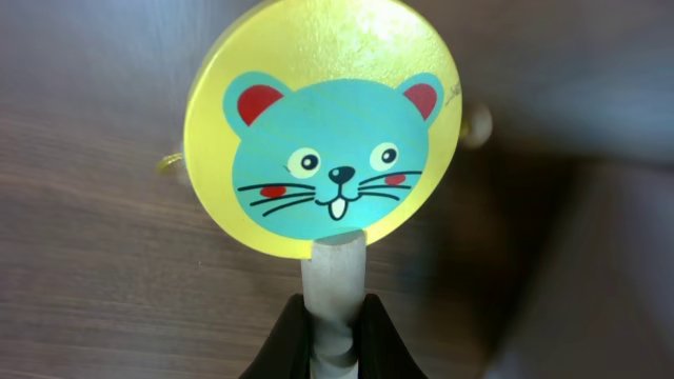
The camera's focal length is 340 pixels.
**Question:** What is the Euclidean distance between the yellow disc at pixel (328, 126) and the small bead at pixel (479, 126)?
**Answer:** 11.1 cm.

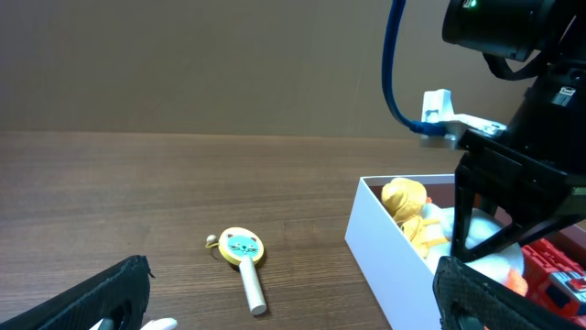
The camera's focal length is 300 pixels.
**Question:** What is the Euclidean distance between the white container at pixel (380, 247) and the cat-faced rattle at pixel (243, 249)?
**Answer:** 13.9 cm.

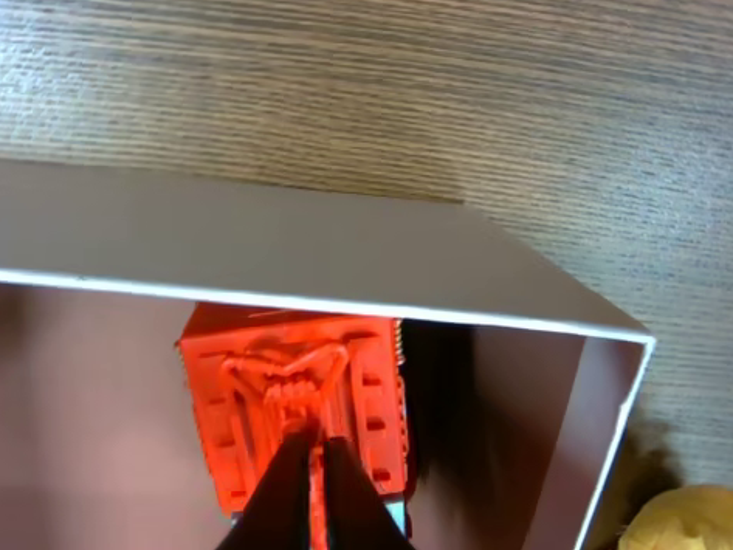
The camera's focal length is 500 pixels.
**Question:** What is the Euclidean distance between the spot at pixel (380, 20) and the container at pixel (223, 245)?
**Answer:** 9.3 cm.

